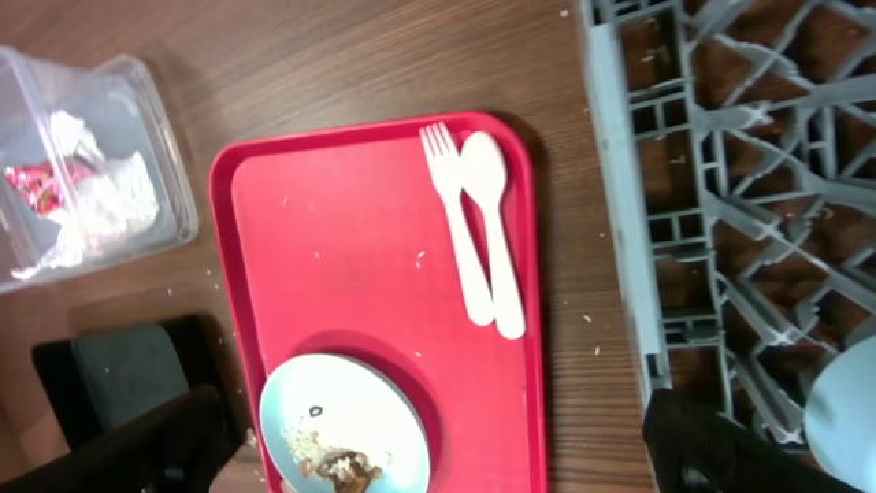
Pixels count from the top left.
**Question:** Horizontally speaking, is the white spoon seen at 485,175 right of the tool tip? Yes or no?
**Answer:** yes

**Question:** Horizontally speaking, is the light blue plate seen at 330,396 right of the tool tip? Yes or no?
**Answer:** no

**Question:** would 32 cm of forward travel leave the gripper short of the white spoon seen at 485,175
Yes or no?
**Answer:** no

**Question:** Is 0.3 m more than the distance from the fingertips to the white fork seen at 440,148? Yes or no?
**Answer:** yes

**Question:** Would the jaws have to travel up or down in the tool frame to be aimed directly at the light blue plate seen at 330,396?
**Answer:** down

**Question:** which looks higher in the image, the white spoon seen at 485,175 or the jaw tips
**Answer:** the white spoon seen at 485,175

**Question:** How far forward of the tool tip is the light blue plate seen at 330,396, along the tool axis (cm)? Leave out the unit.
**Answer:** 25.2

